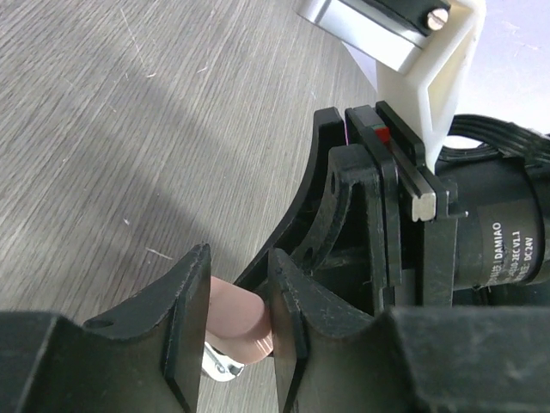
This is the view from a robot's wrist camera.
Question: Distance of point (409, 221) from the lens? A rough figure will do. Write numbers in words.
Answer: thirteen centimetres

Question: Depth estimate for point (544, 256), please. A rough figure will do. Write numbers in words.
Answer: fourteen centimetres

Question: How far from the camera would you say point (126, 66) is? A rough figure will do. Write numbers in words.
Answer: twenty-one centimetres

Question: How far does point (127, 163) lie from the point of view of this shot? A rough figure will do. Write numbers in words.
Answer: nineteen centimetres

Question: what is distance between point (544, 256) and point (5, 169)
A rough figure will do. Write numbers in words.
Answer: twenty-one centimetres

